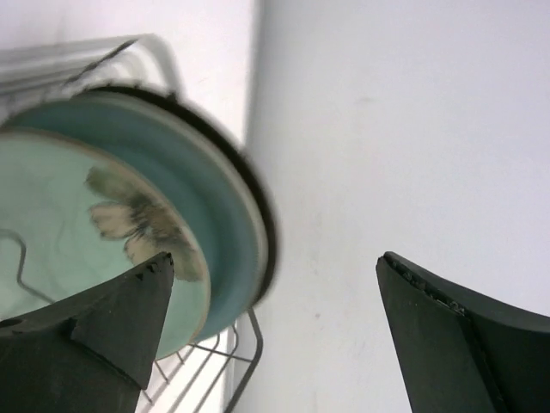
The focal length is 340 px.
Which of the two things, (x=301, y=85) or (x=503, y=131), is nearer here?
(x=503, y=131)

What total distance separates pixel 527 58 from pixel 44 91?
0.646m

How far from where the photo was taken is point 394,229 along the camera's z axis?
563 millimetres

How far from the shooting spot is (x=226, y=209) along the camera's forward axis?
0.722ft

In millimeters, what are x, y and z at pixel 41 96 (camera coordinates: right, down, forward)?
(-217, -102, 305)

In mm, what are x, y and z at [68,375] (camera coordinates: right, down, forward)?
(-47, 37, 75)

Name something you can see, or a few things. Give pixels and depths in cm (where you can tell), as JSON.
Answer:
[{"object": "pale green flower plate", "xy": [87, 233]}, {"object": "teal plate", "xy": [228, 233], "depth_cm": 22.7}, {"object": "dark-rimmed plate", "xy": [267, 233], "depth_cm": 24.1}]

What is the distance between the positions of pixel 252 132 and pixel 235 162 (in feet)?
1.571

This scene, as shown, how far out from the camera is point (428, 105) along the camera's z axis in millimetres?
565

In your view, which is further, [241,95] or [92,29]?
[241,95]

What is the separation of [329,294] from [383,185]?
0.211m

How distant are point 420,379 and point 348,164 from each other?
0.525 m

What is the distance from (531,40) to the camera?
0.516m

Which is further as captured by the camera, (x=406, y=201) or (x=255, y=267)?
(x=406, y=201)

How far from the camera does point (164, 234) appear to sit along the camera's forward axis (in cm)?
20.5

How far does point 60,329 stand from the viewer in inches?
2.87

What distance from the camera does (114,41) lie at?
36.8 cm

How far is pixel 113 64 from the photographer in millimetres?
369
